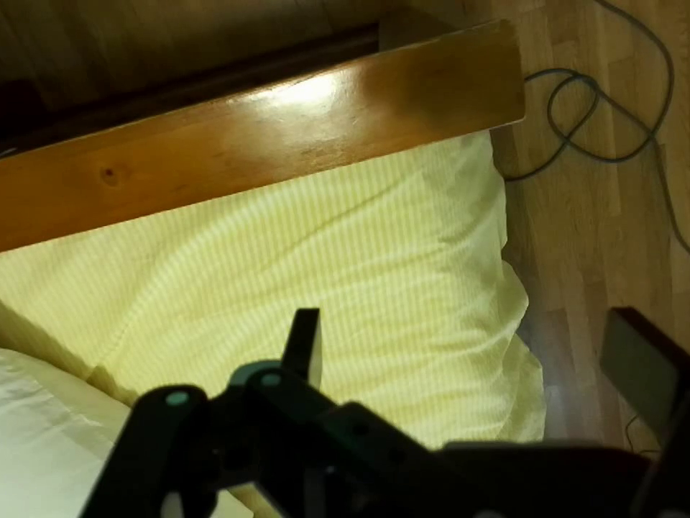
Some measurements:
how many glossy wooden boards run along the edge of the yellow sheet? just one
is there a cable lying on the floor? Yes, a dark cable is lying on the wood floor at the right.
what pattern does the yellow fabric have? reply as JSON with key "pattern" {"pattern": "thin stripes"}
Say how far pixel (619, 51) is from the wooden end rail at (226, 144). approximately 114.7 centimeters
How far does the wooden end rail at (226, 144) lie from the point of view of this shot? approximately 37.3 centimeters
Camera distance of pixel (619, 51)? approximately 118.3 centimeters
